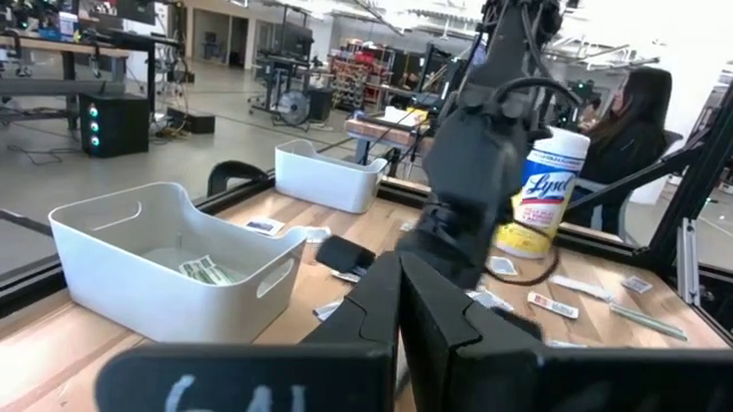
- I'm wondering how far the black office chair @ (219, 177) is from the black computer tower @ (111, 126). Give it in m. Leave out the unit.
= 3.017
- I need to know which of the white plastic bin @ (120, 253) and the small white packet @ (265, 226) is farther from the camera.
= small white packet
